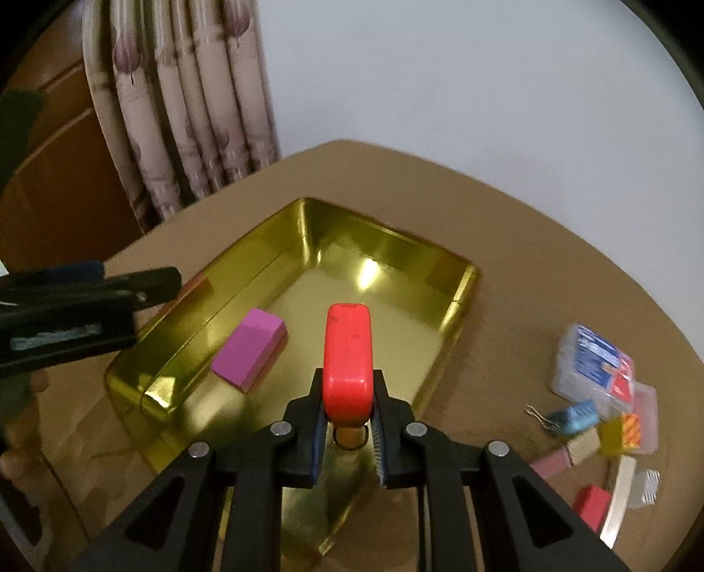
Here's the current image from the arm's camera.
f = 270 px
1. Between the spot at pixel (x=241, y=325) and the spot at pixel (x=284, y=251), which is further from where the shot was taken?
the spot at pixel (x=284, y=251)
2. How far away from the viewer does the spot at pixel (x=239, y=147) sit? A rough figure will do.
652 millimetres
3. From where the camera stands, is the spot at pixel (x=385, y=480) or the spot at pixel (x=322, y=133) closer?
the spot at pixel (x=385, y=480)
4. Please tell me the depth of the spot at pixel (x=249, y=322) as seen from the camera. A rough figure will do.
193 millimetres
